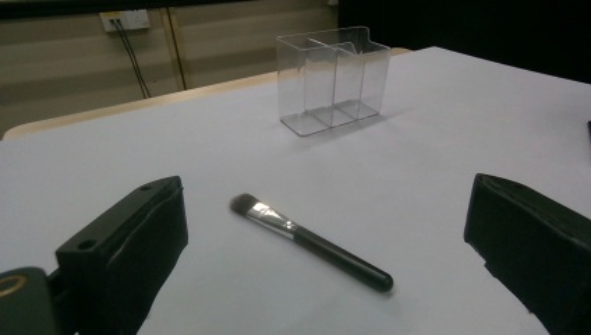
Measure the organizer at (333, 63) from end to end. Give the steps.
Actual size ≈ 13.2 cm
Opposite edges: (277, 87), (386, 73)
Size in pixels = √((386 - 277)² + (87 - 73)²) = 110 px
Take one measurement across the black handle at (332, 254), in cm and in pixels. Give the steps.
Actual size ≈ 7.5 cm
Opposite edges: (294, 234), (392, 287)
Size in pixels = √((392 - 294)² + (287 - 234)²) = 111 px
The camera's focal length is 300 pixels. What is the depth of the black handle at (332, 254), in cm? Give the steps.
Distance from the camera = focal length · actual size / size in pixels = 300 · 7.5 / 111 = 20.3 cm
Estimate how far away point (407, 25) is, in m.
1.170
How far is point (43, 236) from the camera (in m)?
0.232
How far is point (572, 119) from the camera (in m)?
0.392
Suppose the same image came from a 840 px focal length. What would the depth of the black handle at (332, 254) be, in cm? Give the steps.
Distance from the camera = focal length · actual size / size in pixels = 840 · 7.5 / 111 = 56.8 cm
